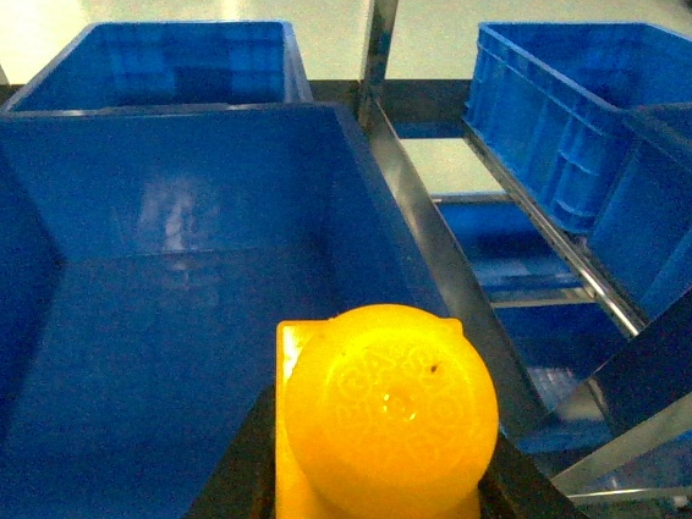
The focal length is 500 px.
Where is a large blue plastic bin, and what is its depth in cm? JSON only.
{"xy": [119, 64], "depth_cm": 83.0}
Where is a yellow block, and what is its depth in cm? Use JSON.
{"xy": [388, 404], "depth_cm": 6.3}
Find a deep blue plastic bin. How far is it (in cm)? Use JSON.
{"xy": [110, 264], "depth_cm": 55.6}
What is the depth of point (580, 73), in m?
0.901
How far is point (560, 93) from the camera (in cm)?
61.2
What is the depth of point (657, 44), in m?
0.836
